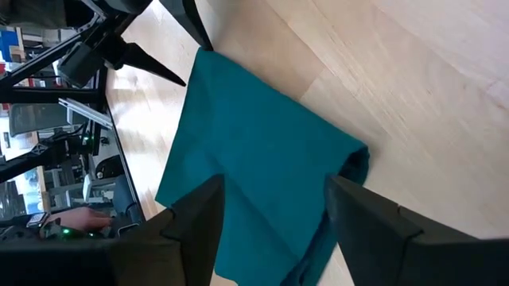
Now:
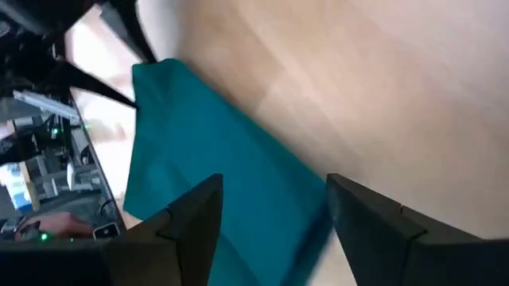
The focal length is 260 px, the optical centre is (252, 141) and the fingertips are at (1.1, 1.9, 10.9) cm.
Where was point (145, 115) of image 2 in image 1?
[191, 107]
